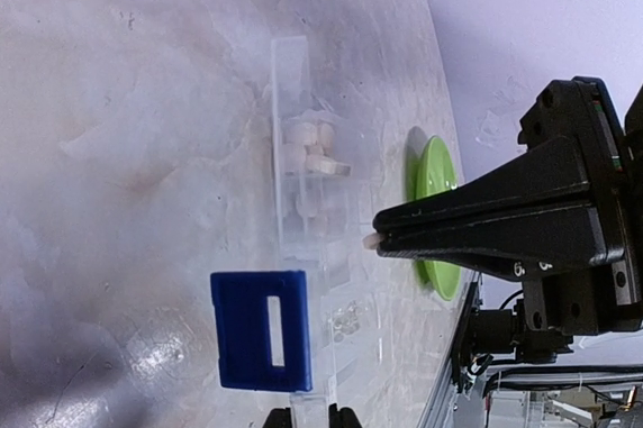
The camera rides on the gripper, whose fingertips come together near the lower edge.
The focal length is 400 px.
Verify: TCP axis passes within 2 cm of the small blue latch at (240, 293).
No
